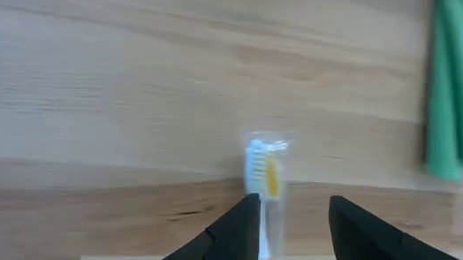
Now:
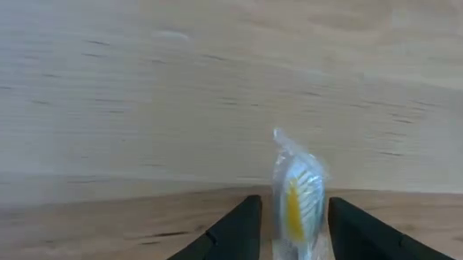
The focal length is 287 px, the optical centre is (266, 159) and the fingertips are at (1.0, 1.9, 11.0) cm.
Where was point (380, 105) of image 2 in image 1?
[321, 124]
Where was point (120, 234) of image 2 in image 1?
[140, 214]
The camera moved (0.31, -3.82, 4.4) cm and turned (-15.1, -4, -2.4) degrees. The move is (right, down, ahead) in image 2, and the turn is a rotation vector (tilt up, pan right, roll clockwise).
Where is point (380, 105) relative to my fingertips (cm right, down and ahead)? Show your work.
In image 1: (321, 124)
Lens distortion: small
Corrected for the turn = (321, 124) rotated by (15.1, 4, 2.4) degrees = (350, 44)
Disparity in y = 44 − 105 = -61 px
Pixels from centre = 44 − 159 = -115 px
Depth = (focal length × move down − pixels from centre × move ahead) ÷ disparity = (287 × (-3.82) − (-115) × 4.4) ÷ (-61) = (-1096.34 − (-506)) ÷ (-61) = -590.34 ÷ (-61) = 9.7 cm
Right of the camera = (x − centre x) × depth ÷ focal length = (380 − 266) × 9.7 ÷ 287 = 3.9 cm
Down from the camera = (y − centre y) × depth ÷ focal length = (105 − 159) × 9.7 ÷ 287 = -1.8 cm
Offset = (right, down, depth) − fingertips = (3.9, -1.8, 9.7) − (1.0, 1.9, 11.0) = (2.9, -3.7, -1.3) cm
Between the fingers? no
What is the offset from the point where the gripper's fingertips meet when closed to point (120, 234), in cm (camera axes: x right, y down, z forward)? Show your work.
In image 1: (140, 214)
Lens distortion: small
Corrected for the turn = (140, 214) rotated by (15.1, 4, 2.4) degrees = (164, 133)
Disparity in y = 133 − 234 = -101 px
Pixels from centre = 133 − 159 = -26 px
Depth = (focal length × move down − pixels from centre × move ahead) ÷ disparity = (287 × (-3.82) − (-26) × 4.4) ÷ (-101) = (-1096.34 − (-114.4)) ÷ (-101) = -981.94 ÷ (-101) = 9.7 cm
Right of the camera = (x − centre x) × depth ÷ focal length = (120 − 266) × 9.7 ÷ 287 = -4.9 cm
Down from the camera = (y − centre y) × depth ÷ focal length = (234 − 159) × 9.7 ÷ 287 = 2.5 cm
Offset = (right, down, depth) − fingertips = (-4.9, 2.5, 9.7) − (1.0, 1.9, 11.0) = (-5.9, 0.6, -1.3) cm
Between the fingers? no
